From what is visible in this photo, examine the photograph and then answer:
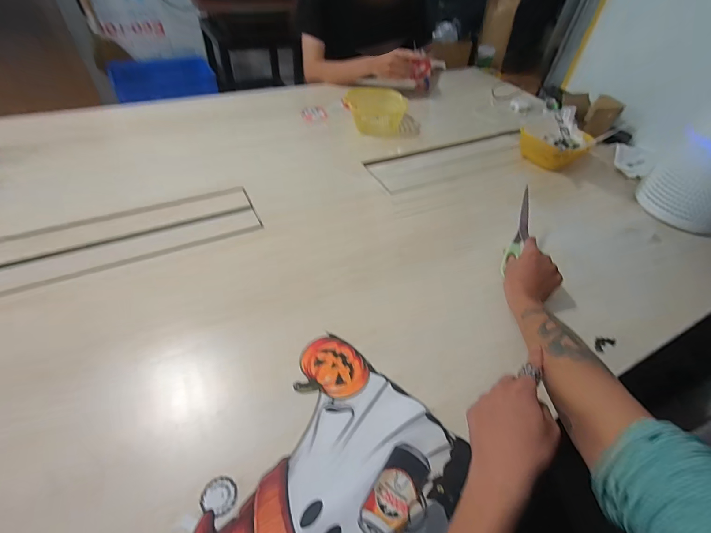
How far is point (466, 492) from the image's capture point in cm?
31.5

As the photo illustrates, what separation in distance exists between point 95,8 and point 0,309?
7.580 ft

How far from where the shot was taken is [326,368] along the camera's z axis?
0.479 m

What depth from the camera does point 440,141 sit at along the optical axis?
0.973 m

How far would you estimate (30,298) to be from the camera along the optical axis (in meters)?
0.513

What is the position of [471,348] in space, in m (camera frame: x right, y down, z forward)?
(0.176, 0.124, 0.514)

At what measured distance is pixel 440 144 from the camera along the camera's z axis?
38.04 inches

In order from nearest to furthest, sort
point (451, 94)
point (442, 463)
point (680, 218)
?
1. point (442, 463)
2. point (680, 218)
3. point (451, 94)

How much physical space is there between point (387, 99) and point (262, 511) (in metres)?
1.026

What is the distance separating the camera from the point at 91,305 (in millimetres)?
532

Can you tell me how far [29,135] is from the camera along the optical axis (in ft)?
2.719

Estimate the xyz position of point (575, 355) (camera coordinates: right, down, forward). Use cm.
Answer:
(23.7, 9.6, 36.5)

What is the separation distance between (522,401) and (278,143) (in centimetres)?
95.4

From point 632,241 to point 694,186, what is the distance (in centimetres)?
14.5

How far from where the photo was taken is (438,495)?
0.385 metres

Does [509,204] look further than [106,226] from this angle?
Yes

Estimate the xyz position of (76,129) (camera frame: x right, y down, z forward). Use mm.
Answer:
(-750, -368, 912)

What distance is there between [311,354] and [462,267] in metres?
0.328

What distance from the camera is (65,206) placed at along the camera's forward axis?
719 mm

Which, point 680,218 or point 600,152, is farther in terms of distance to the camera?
point 600,152

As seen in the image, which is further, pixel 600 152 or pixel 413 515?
pixel 600 152

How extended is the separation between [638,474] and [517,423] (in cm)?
9.3

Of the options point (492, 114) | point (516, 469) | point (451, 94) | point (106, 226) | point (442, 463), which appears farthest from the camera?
point (451, 94)
